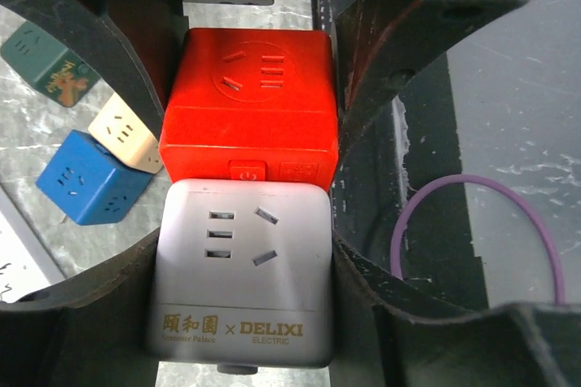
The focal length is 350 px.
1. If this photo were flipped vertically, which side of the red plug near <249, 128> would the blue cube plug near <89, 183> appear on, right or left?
Left.
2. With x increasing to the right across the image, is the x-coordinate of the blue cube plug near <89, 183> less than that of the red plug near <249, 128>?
Yes.
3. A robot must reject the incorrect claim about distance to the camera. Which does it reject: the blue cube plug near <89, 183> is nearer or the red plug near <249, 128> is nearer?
The blue cube plug is nearer.
